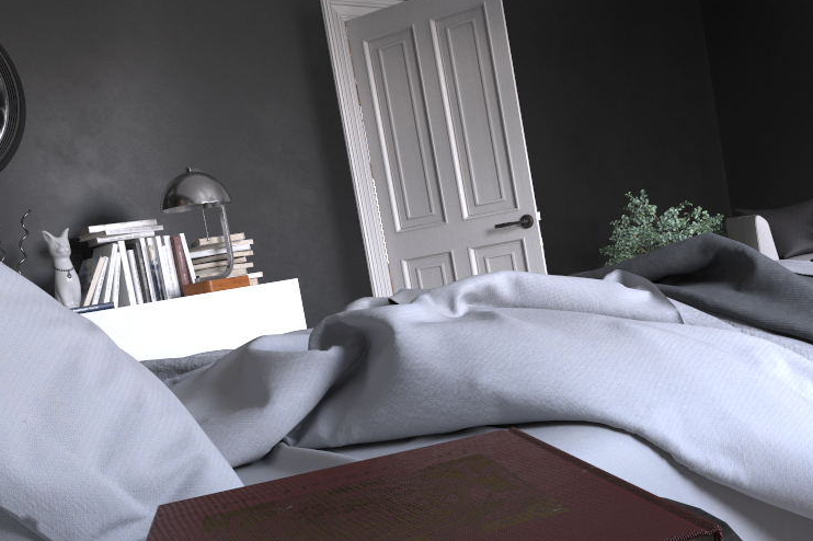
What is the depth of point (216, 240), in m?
4.897
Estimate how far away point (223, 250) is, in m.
4.922
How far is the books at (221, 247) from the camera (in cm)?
494.7
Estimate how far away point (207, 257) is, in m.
4.917
